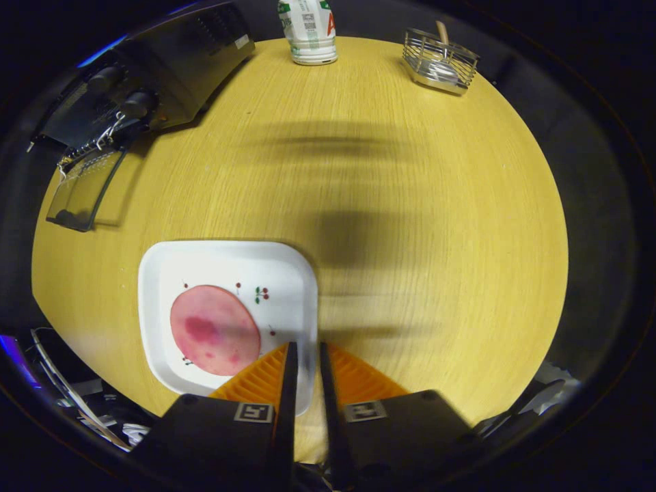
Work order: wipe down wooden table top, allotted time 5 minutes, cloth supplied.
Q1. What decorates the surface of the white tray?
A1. It has small red cherries with green leaves printed on it.

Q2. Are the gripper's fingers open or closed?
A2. Nearly closed, with a narrow gap

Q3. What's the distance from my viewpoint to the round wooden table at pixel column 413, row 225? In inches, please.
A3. Approximately 6.1 inches.

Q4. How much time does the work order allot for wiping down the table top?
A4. 5 minutes

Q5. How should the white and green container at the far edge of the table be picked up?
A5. Grip it gently around its sides and keep it upright in case it has something inside.

